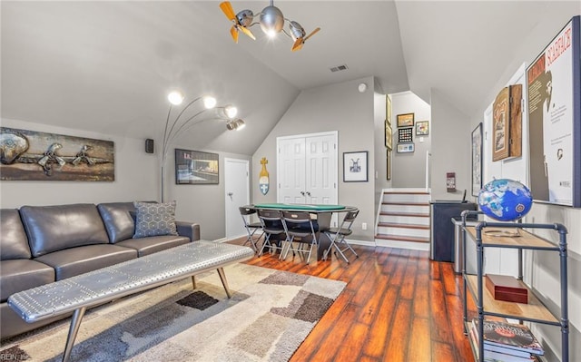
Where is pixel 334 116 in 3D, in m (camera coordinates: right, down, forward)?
(0.93, -1.36, 5.39)

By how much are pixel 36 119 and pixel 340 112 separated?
4691 millimetres

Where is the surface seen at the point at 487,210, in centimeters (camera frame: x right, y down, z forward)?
(110, 17, 143)

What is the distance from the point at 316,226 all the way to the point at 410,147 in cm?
506

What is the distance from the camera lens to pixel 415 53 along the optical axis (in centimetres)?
344

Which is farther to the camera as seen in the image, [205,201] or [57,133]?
[205,201]

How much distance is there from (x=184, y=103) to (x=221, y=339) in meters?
3.40

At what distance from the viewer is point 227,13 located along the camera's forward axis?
7.00ft

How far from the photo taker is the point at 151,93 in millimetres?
3582

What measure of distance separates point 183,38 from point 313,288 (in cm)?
341

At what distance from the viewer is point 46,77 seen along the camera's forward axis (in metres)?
2.72

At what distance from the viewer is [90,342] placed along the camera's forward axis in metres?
1.96

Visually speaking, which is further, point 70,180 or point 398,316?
point 70,180

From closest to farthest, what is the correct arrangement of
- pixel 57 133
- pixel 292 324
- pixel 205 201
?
pixel 292 324, pixel 57 133, pixel 205 201

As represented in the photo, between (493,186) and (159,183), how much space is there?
4386 mm

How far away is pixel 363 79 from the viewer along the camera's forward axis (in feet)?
16.7

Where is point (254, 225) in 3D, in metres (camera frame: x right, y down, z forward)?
(-0.65, 0.81, 4.64)

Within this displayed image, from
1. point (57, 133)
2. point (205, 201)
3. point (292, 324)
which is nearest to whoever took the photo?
point (292, 324)

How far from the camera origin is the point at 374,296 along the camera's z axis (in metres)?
2.75

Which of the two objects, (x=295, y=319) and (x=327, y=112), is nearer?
(x=295, y=319)

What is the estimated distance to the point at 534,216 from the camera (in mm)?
1707

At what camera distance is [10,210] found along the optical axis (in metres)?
2.62

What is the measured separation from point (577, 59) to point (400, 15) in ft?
6.85
